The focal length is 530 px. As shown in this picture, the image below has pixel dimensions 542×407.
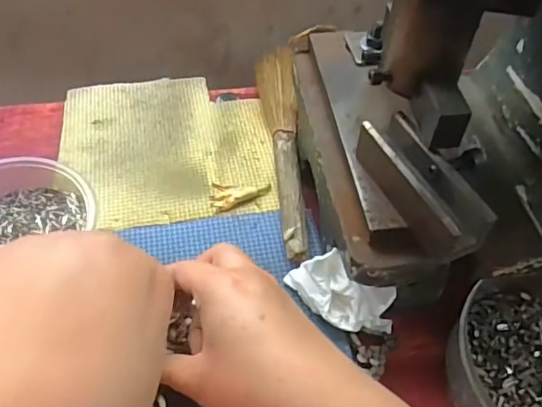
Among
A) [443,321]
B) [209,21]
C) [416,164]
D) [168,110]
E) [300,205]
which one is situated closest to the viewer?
[416,164]

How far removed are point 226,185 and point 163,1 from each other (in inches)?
11.99

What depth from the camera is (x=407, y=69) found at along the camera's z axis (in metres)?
0.300

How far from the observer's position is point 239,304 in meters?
0.258

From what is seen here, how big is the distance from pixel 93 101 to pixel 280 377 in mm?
346

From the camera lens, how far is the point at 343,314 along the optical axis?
0.338 metres

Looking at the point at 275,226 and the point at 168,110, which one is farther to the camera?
the point at 168,110

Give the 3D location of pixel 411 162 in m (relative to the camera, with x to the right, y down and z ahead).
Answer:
(0.083, -0.024, 0.311)

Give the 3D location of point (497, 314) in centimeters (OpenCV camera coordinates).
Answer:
(15.3, 7.5, 35.6)

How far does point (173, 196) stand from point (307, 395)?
0.219 meters

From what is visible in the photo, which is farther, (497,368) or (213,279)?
(497,368)

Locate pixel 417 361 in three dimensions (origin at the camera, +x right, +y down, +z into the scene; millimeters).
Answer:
(95, 102, 340)

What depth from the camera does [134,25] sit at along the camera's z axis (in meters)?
0.628

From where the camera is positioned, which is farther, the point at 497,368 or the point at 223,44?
the point at 223,44

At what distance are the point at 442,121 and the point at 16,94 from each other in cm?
60.1

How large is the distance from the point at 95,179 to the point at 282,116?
0.164 meters

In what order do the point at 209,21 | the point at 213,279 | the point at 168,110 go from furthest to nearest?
the point at 209,21
the point at 168,110
the point at 213,279

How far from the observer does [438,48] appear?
28.9 centimetres

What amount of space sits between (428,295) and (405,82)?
146 millimetres

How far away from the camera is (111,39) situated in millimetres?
640

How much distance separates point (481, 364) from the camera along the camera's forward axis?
0.332 meters

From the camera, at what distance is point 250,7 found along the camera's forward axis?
60.4 centimetres

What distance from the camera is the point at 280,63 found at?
49.0cm
